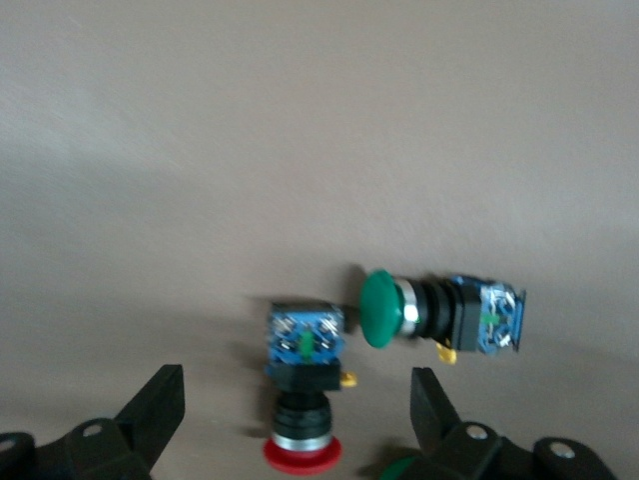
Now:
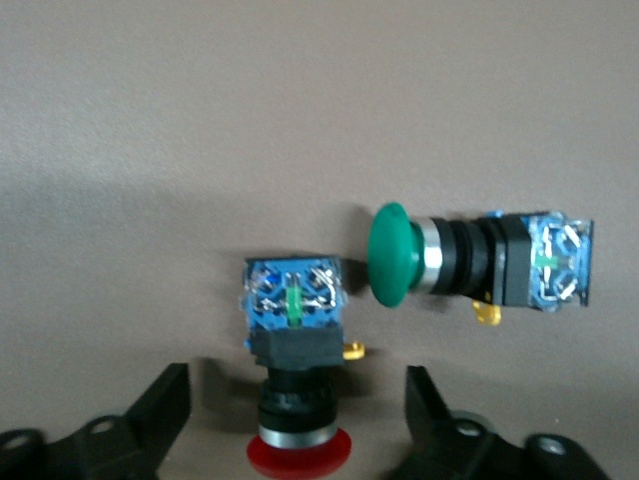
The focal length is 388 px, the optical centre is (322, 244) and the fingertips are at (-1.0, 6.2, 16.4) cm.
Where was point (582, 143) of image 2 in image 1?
[523, 227]
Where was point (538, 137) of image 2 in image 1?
[491, 221]
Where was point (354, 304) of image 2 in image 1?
[348, 341]
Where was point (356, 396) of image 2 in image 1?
[345, 410]
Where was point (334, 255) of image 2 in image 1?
[335, 303]
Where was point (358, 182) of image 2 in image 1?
[355, 246]
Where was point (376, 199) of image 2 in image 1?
[368, 261]
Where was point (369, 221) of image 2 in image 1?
[363, 277]
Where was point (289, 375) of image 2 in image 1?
[300, 396]
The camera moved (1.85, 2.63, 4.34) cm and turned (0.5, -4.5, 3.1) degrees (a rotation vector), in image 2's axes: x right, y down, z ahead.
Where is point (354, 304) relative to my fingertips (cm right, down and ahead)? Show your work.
Same point in image 1: (348, 341)
Lens distortion: small
Without the rotation = (348, 341) rotated by (-0.5, 4.5, -3.1) degrees = (384, 343)
Parallax in y = 343 - 304 = 39 px
Pixels from centre = 343 - 244 = 99 px
Depth = (focal length * move down - pixels from centre * move ahead) / parallax = (388 * 2.63 - 99 * 4.34) / 39 = (1020.44 - 429.66) / 39 = 590.78 / 39 = 15.1 cm
Right of the camera = (x - centre x) * depth / focal length = (354 - 322) * 15.1 / 388 = 1.2 cm
Down from the camera = (y - centre y) * depth / focal length = (304 - 244) * 15.1 / 388 = 2.3 cm
From the fingertips = (right, down, depth) - fingertips = (1.2, 2.3, 15.1) - (-1.0, 6.2, 16.4) = (2.2, -3.9, -1.3) cm
Would closing now pinch that exact spot? no
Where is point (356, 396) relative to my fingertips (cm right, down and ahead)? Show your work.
Same point in image 1: (345, 410)
Lens distortion: small
Without the rotation = (345, 410) rotated by (-0.5, 4.5, -3.1) degrees = (385, 413)
Parallax in x = 385 - 356 = 29 px
Pixels from centre = 385 - 322 = 63 px
Depth = (focal length * move right - pixels from centre * move ahead) / parallax = (388 * 1.85 - 63 * 4.34) / 29 = (717.8 - 273.42) / 29 = 444.38 / 29 = 15.3 cm
Right of the camera = (x - centre x) * depth / focal length = (356 - 322) * 15.3 / 388 = 1.3 cm
Down from the camera = (y - centre y) * depth / focal length = (396 - 244) * 15.3 / 388 = 6.0 cm
From the fingertips = (right, down, depth) - fingertips = (1.3, 6.0, 15.3) - (-1.0, 6.2, 16.4) = (2.3, -0.2, -1.1) cm
Would closing now pinch that exact spot? maybe
